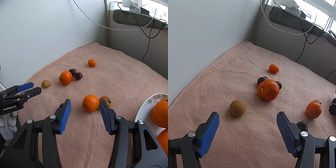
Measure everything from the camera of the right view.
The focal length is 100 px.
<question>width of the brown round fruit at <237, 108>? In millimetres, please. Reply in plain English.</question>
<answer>A gripper closing on the brown round fruit at <237, 108> needs an opening of about 26 millimetres.</answer>
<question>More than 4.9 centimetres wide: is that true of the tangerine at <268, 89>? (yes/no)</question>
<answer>No</answer>
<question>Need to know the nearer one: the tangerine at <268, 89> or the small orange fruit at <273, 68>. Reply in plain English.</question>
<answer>Between the small orange fruit at <273, 68> and the tangerine at <268, 89>, the nearer to the camera turns out to be the tangerine.</answer>
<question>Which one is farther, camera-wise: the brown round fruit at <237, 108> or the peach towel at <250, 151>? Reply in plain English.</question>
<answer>Comparing the brown round fruit at <237, 108> with the peach towel at <250, 151>, the object at greater depth is the brown round fruit.</answer>
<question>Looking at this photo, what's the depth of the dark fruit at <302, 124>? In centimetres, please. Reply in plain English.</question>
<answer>In this image, the depth of the dark fruit at <302, 124> is roughly 15.0 centimetres.</answer>
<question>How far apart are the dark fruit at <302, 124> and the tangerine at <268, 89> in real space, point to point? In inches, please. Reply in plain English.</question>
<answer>The direct distance between the dark fruit at <302, 124> and the tangerine at <268, 89> works out to 3.4 inches.</answer>
